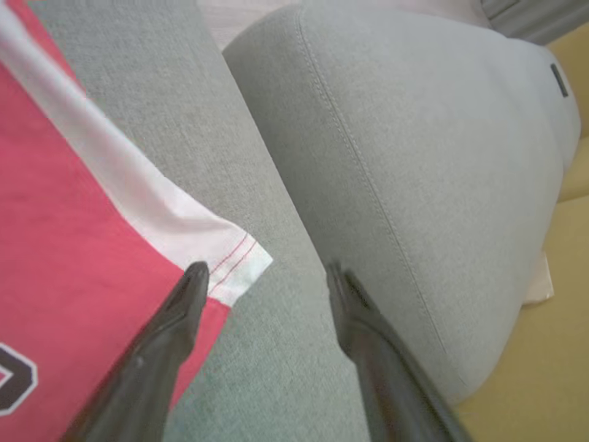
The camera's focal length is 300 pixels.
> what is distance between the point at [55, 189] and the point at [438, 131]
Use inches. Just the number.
16.8
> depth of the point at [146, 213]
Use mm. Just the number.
124
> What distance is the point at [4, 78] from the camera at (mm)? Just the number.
98
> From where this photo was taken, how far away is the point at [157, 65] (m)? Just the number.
0.168
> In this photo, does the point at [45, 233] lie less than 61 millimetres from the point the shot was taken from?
no
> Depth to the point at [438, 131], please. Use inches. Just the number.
16.4
